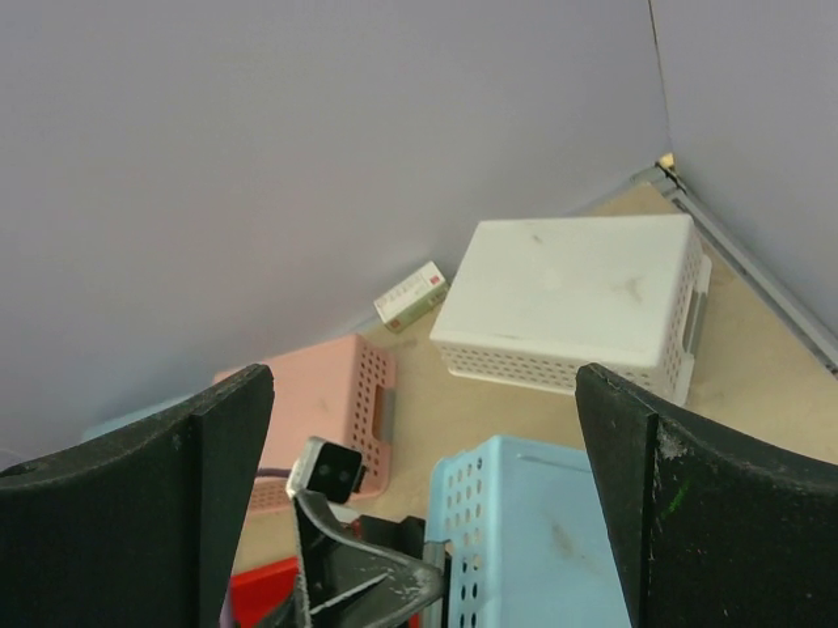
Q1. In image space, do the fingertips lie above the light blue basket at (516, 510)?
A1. yes

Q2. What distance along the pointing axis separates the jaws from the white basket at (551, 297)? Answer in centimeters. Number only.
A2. 29.8

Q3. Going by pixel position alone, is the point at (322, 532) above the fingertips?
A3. no

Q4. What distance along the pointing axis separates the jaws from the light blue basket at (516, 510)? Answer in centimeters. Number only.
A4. 1.7

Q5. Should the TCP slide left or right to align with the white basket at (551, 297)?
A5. right

